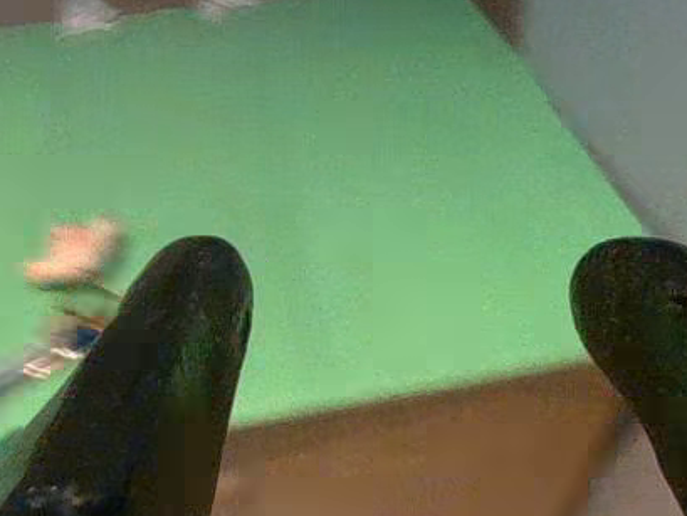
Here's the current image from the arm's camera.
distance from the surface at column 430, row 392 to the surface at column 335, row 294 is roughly 2.9 inches
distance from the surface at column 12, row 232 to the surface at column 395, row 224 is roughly 9.0 inches
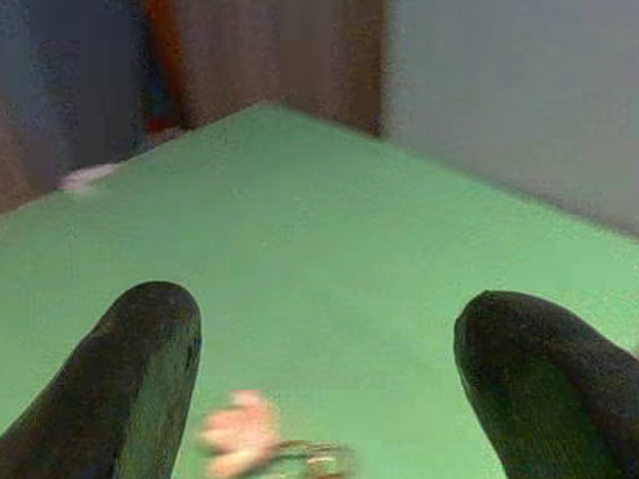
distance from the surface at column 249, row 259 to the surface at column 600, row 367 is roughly 16.1 inches
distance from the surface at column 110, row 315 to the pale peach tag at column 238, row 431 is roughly 9.8 inches
